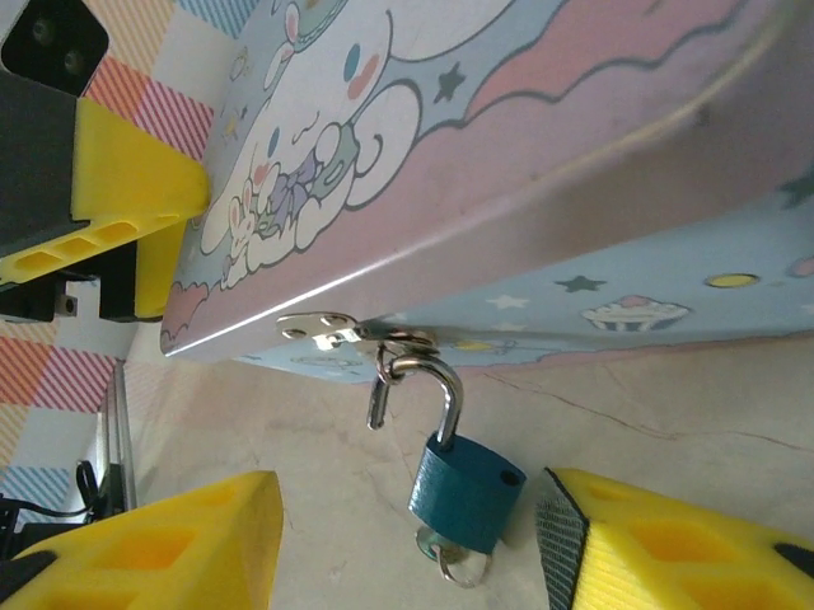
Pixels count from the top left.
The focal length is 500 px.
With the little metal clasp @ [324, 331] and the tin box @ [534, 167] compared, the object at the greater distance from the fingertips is the tin box.
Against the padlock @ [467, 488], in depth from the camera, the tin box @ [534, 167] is closer.
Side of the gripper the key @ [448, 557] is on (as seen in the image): right
